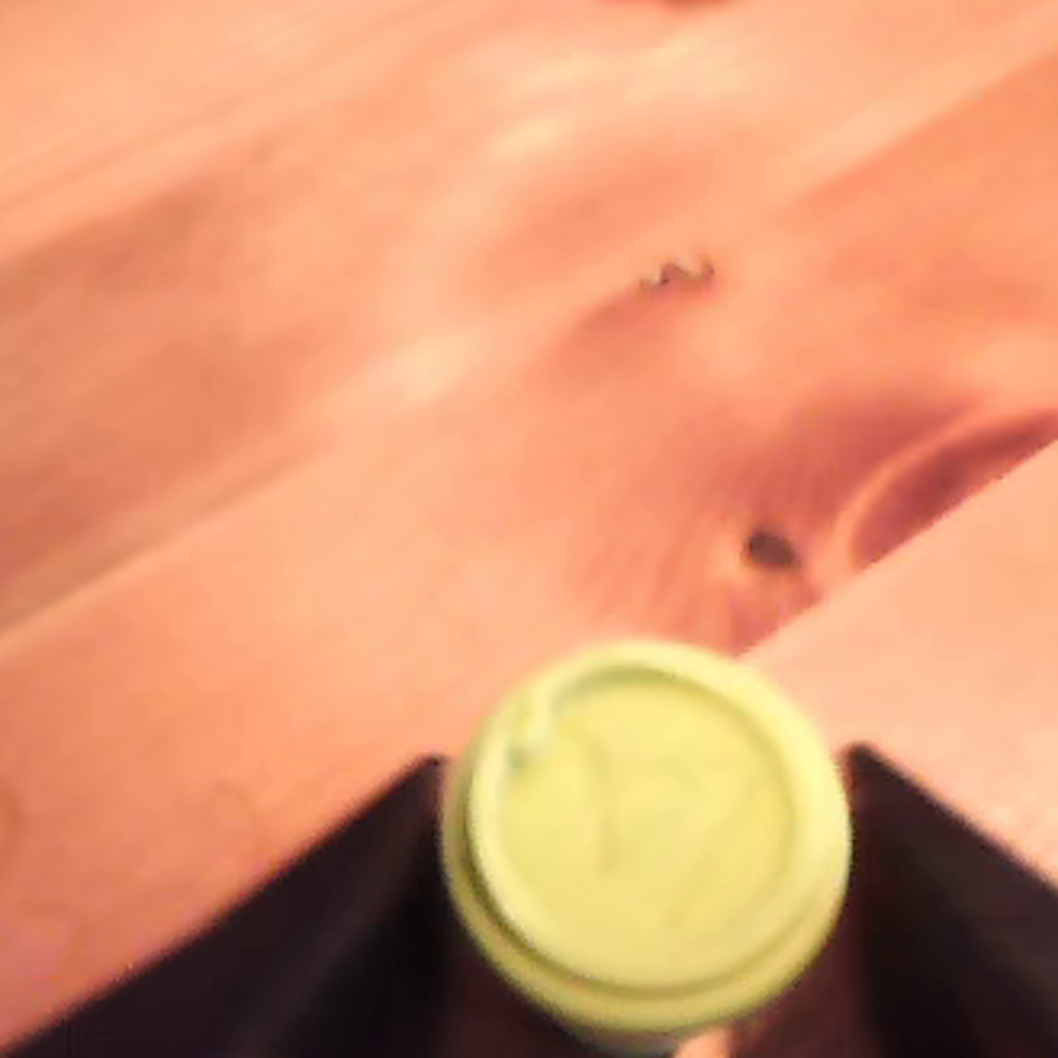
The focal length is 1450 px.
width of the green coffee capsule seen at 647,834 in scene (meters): 0.029
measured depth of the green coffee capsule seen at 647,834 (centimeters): 10.7
